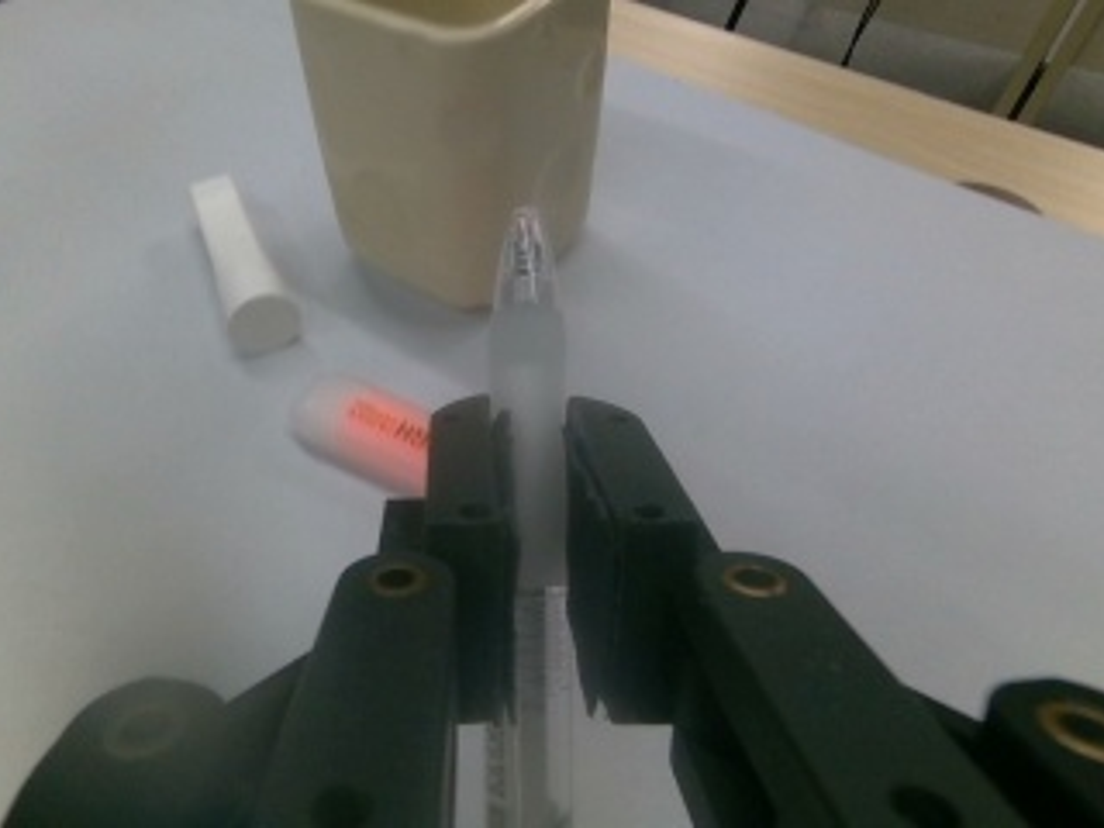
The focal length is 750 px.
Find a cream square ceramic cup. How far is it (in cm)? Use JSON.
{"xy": [453, 81], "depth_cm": 20.4}
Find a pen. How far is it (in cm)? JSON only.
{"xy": [529, 740], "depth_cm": 8.6}
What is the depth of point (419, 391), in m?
0.262
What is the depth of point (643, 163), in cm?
33.7
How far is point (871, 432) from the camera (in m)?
0.243
